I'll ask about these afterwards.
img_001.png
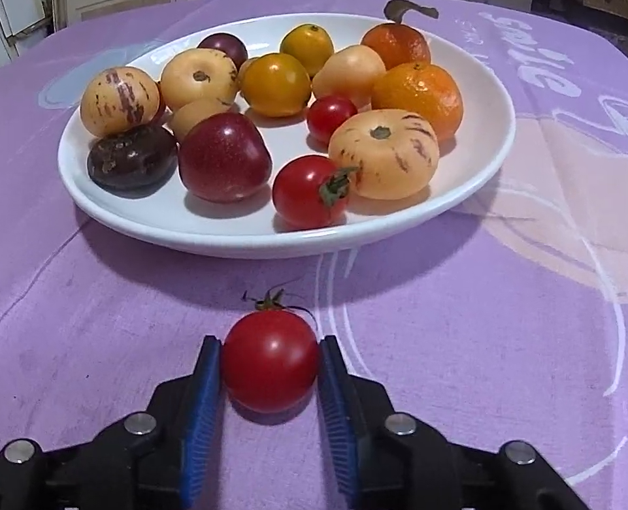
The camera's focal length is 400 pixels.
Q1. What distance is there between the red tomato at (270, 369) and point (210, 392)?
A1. Straight line: 1.9 cm.

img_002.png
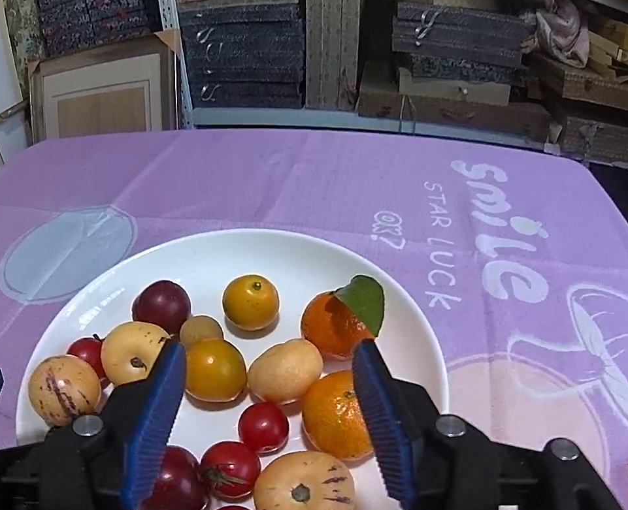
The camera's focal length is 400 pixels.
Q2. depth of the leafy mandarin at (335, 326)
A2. Depth: 22.1 cm.

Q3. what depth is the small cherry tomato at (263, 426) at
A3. About 19.4 cm.

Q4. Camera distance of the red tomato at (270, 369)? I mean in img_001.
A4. 10.8 cm from the camera.

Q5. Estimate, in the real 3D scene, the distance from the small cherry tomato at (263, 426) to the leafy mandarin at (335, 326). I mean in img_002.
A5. I'd say 6.7 cm.

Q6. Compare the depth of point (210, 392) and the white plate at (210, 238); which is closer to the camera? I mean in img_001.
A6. It looks like point (210, 392) is nearer.

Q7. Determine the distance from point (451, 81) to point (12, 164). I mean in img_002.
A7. That's roughly 113.0 cm.

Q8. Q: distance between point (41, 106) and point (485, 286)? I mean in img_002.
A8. Looks like 153.7 cm.

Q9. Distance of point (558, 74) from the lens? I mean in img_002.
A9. I'd estimate 92.1 cm.

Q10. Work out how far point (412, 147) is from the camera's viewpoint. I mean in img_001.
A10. Its depth is about 15.1 cm.

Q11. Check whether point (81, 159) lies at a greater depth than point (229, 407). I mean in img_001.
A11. yes

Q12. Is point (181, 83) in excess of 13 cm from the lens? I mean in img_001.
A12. yes

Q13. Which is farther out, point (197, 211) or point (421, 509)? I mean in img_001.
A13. Point (197, 211) is the more distant one.

